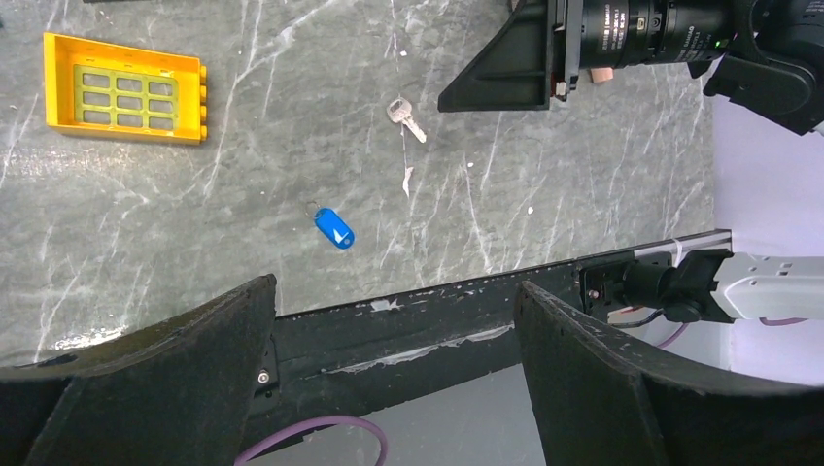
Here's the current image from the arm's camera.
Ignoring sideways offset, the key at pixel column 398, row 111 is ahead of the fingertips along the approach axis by 12 in.
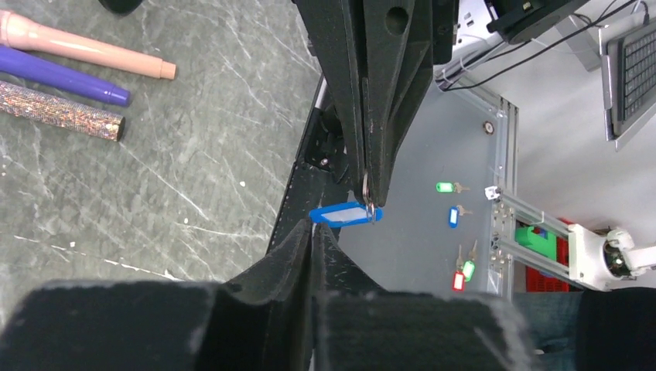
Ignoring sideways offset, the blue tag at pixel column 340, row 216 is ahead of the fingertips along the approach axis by 1 in.
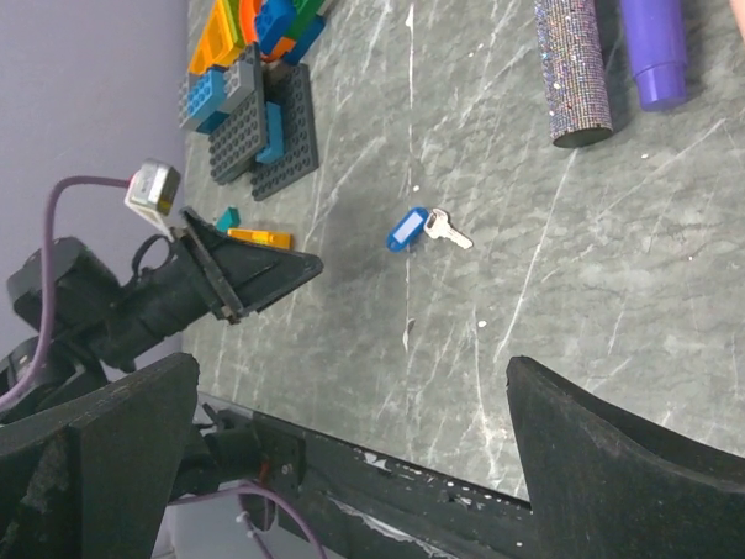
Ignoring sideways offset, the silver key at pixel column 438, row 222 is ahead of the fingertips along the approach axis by 11 in.
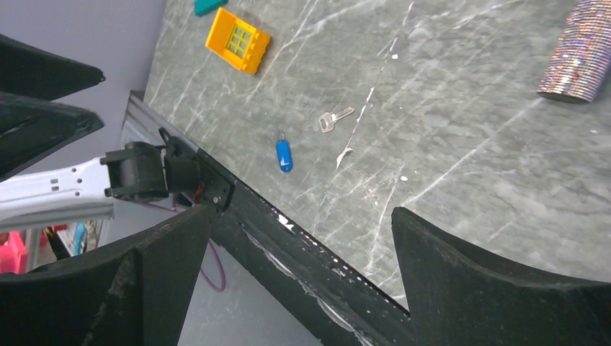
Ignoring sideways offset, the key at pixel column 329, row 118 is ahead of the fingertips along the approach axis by 9 in.
